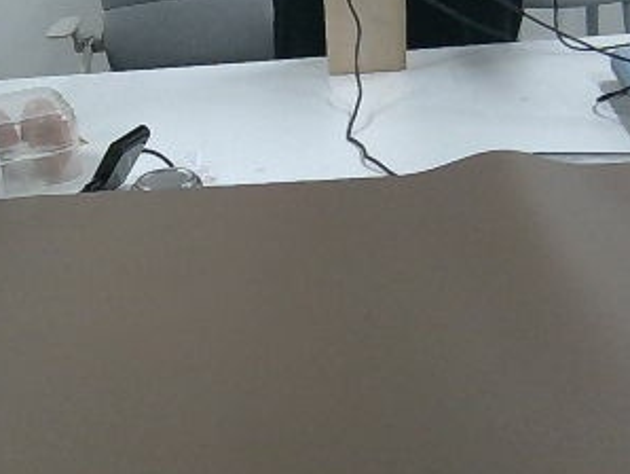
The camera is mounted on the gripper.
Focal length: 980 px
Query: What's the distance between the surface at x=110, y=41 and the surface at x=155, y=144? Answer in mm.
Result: 1338
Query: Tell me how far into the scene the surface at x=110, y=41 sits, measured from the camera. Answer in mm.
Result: 2249
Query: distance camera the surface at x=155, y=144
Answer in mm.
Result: 997
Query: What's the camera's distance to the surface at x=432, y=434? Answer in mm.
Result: 363
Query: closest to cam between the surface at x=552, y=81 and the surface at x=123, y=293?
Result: surface at x=123, y=293
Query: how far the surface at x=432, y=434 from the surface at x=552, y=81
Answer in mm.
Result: 799
